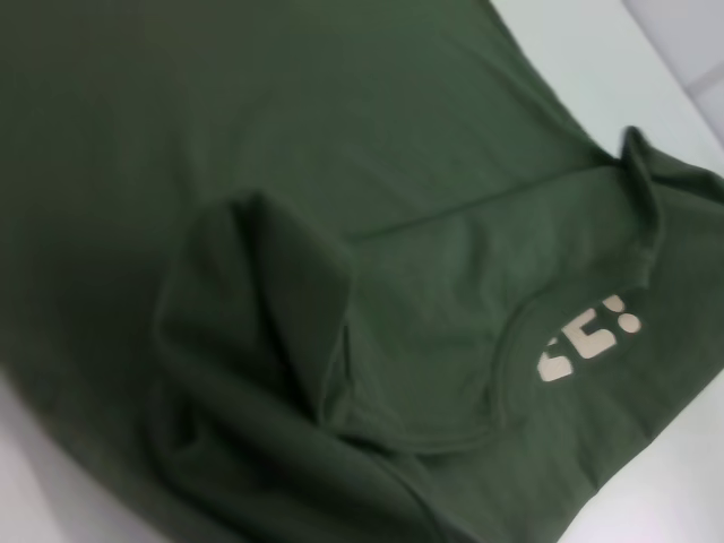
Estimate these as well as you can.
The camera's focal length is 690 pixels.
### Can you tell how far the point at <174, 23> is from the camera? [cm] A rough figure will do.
35 cm, roughly.

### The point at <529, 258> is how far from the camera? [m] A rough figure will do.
The point at <529, 258> sits about 0.45 m away.

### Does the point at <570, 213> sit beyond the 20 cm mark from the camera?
yes

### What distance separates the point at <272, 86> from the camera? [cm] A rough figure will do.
Maybe 38 cm.

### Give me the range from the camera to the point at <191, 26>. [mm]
Looks like 360 mm.

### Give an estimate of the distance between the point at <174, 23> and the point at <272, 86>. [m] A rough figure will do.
roughly 0.06 m

